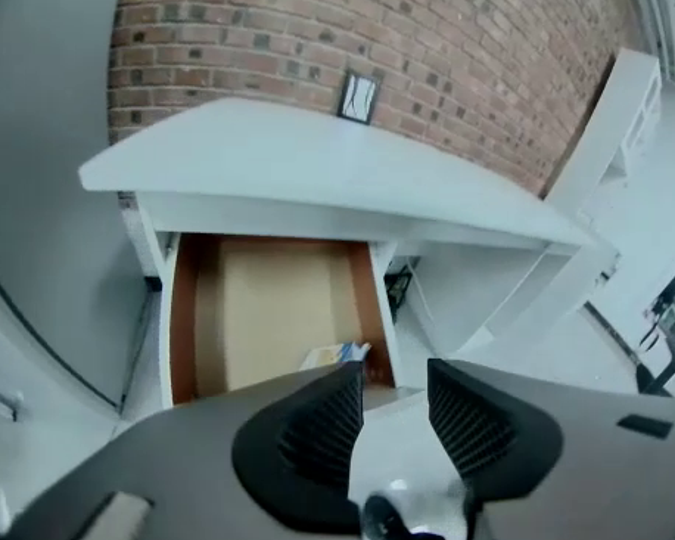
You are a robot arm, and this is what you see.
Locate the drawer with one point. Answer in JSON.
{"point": [271, 306]}
